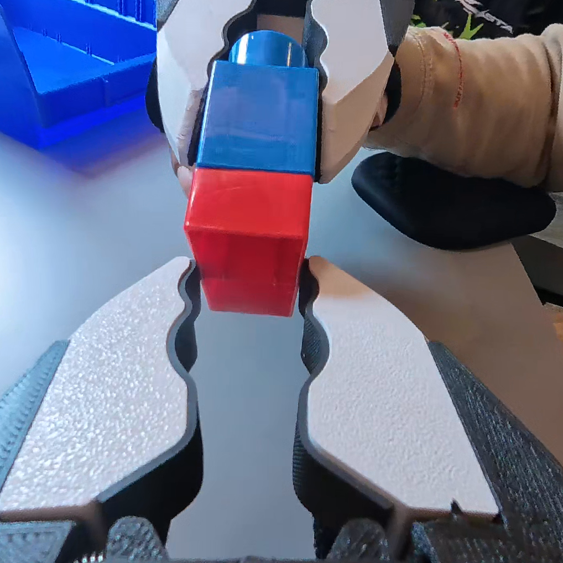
quick check: the surface at column 354, row 69 or the surface at column 270, row 11 closer to cam?
A. the surface at column 354, row 69 B. the surface at column 270, row 11
Answer: A. the surface at column 354, row 69
Is it the case that the surface at column 479, row 439 lies farther from the camera than the surface at column 415, row 334?
A. Yes B. No
Answer: B. No
What distance separates the surface at column 313, row 74 from the surface at column 212, row 82?
A. 2.9 centimetres B. 6.2 centimetres C. 13.1 centimetres
Answer: A. 2.9 centimetres
Under 5.1 centimetres from the camera, the surface at column 212, row 82?
A. No B. Yes
Answer: A. No
Depth check: which is nearer the camera, the surface at column 376, row 415 or the surface at column 313, row 74?
A. the surface at column 376, row 415 B. the surface at column 313, row 74
Answer: A. the surface at column 376, row 415
What's the distance between the surface at column 479, row 439 and the surface at column 376, row 415 in centimeters?
Answer: 1.6 centimetres
